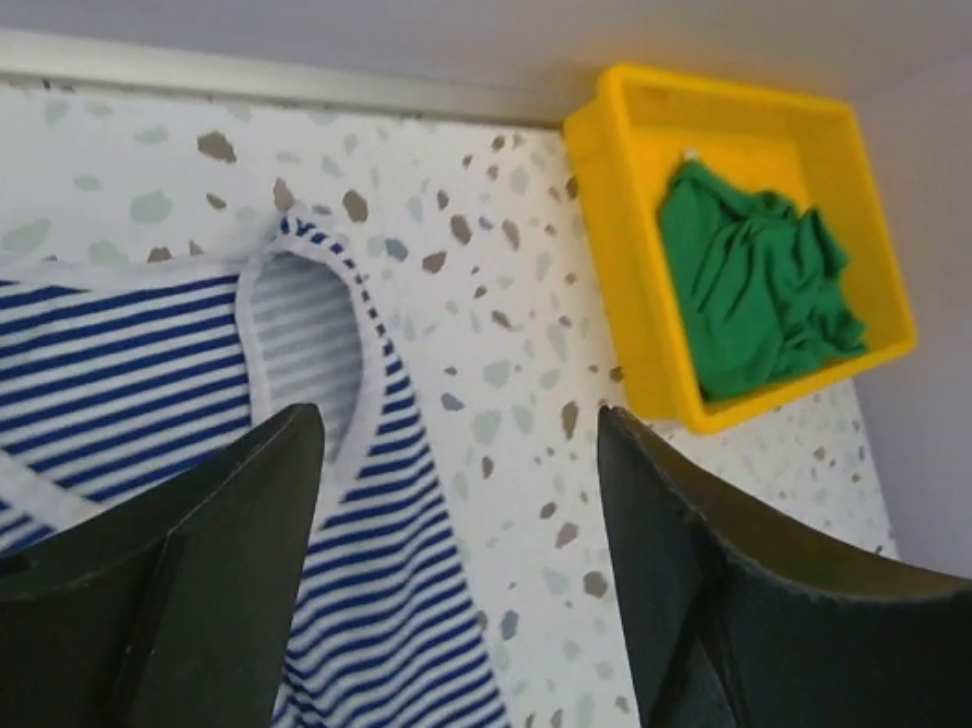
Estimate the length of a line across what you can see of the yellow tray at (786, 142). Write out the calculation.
Physical size ≈ 24.4 cm
Edge pixels: (700, 79), (781, 402)
Apparent size = √((781 − 700)² + (402 − 79)²) = 333 px
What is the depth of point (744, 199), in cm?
61.1
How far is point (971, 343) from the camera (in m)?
0.675
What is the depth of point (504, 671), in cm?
38.9
